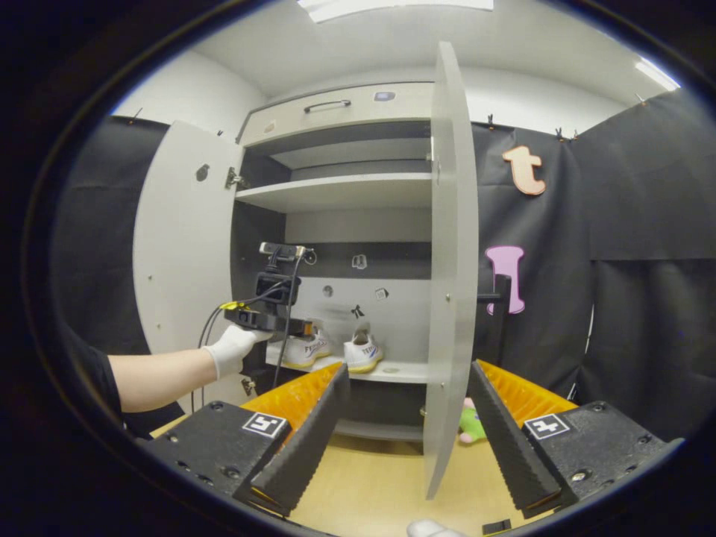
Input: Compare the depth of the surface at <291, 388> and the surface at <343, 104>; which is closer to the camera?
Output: the surface at <291, 388>
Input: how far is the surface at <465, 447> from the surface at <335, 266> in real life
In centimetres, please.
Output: around 78.9 cm
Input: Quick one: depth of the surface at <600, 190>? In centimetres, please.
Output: around 55.0 cm
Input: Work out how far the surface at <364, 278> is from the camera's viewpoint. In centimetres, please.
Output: around 73.7 cm
